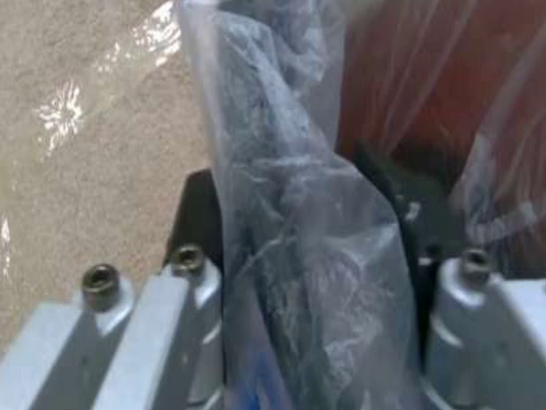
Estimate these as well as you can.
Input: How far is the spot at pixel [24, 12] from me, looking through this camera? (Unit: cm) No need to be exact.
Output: approx. 41 cm
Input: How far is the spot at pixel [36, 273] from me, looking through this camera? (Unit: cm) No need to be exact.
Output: approx. 35 cm
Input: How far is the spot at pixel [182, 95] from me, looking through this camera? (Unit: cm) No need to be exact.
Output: approx. 38 cm
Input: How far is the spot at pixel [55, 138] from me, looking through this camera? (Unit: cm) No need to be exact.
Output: approx. 37 cm
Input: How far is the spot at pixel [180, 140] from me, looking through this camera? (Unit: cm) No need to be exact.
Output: approx. 37 cm
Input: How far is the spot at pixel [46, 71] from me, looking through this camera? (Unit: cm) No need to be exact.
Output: approx. 39 cm
